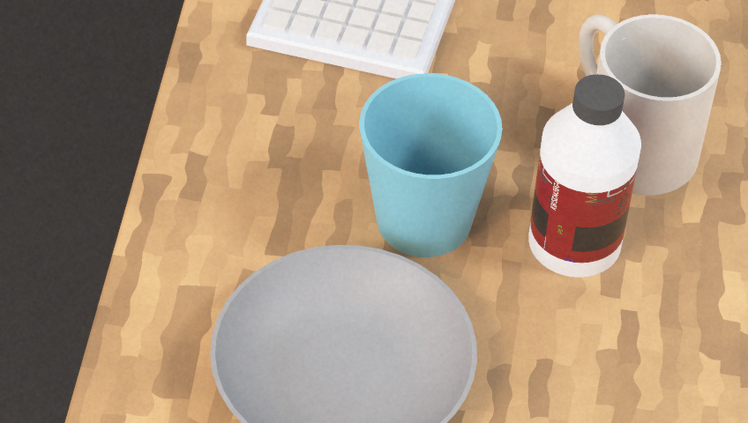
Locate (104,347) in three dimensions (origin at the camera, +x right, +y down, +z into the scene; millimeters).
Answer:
(-167, 85, 1174)

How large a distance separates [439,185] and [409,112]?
8.2 centimetres

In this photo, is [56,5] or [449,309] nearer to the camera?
[449,309]

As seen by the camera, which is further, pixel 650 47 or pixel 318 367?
pixel 650 47

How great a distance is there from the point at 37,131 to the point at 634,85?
113.4 cm

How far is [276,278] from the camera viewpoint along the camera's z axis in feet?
3.880

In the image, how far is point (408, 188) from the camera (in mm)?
1159

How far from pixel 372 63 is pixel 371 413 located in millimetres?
287

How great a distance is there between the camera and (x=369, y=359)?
1168 millimetres

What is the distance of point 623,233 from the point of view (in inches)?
47.67

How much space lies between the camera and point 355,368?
3.816ft

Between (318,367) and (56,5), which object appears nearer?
(318,367)

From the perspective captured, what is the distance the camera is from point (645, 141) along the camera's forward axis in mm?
1224

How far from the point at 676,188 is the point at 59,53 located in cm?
124.6

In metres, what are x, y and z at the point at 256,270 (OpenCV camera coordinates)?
(-0.076, 0.038, 1.215)

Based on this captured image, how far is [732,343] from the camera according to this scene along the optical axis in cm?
118.7

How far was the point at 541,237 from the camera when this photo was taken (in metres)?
1.208
